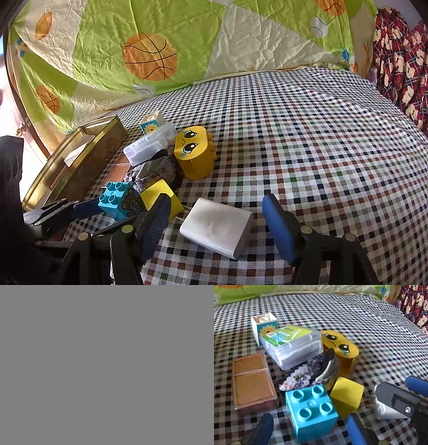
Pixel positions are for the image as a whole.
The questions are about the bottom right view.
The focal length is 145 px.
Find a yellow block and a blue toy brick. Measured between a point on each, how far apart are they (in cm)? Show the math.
Yellow block: at (346, 396), depth ≈ 12.8 cm
Blue toy brick: at (312, 411), depth ≈ 9.9 cm
Difference in the image plane ≈ 3.2 cm
Depth difference = 12.8 − 9.9 = 2.9 cm
Distance = √(difference in the image plane² + depth difference²) = √(3.2² + 2.9²) = 4.3 cm
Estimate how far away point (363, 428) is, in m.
0.088
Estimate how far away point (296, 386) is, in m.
0.128
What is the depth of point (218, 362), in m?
0.173
